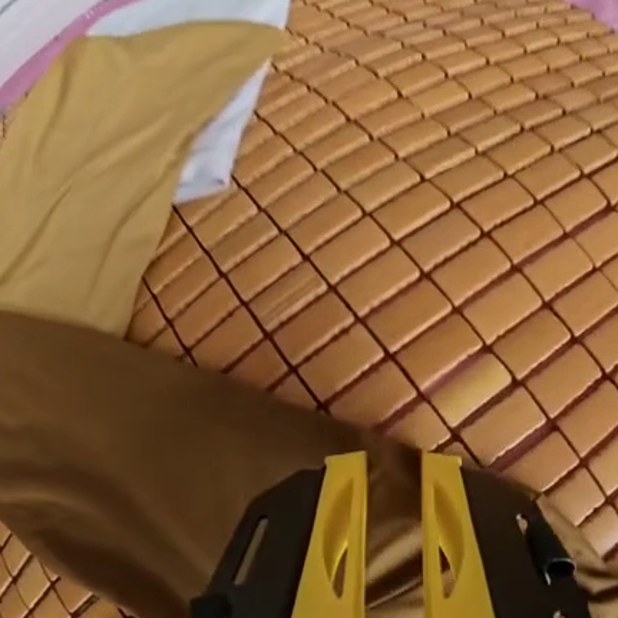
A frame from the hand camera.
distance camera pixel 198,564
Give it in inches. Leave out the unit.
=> 6.7
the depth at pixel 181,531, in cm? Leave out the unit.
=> 17.7
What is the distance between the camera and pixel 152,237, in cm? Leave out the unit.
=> 24.7
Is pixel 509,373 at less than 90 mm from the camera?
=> no
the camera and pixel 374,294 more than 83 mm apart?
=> yes
